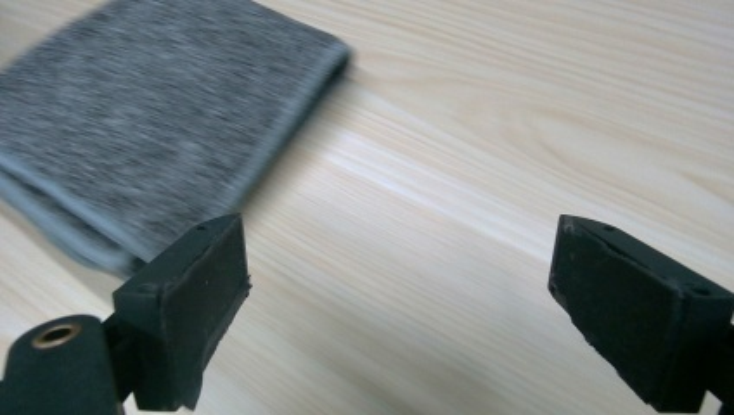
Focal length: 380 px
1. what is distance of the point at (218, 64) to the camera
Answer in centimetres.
17.7 centimetres
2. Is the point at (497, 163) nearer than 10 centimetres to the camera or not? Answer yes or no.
no
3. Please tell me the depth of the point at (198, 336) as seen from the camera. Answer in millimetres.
69 millimetres
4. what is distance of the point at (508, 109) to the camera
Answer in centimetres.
18.5 centimetres
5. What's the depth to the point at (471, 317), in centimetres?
13.5 centimetres
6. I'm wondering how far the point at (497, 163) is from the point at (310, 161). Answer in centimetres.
8.4 centimetres
